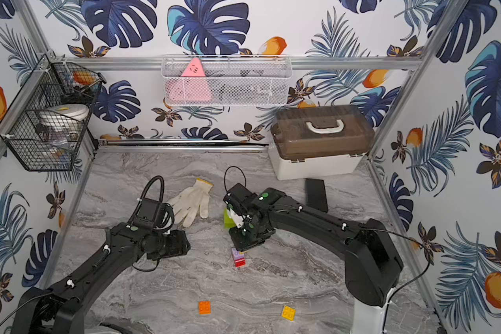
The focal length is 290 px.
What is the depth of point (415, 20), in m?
0.86
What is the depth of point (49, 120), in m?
0.82
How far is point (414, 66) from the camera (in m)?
0.95
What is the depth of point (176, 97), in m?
0.92
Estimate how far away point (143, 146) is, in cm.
129.6
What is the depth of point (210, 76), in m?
1.03
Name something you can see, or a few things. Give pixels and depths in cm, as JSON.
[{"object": "yellow small lego brick", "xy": [288, 312], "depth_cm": 82.9}, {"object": "white knit work glove", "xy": [184, 206], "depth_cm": 105.3}, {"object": "black wire basket", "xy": [46, 124], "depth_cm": 82.5}, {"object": "pink triangle object", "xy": [192, 87], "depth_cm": 88.5}, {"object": "brown lid tool box", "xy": [321, 140], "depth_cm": 99.7}, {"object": "black battery box", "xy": [316, 202], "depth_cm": 105.1}]
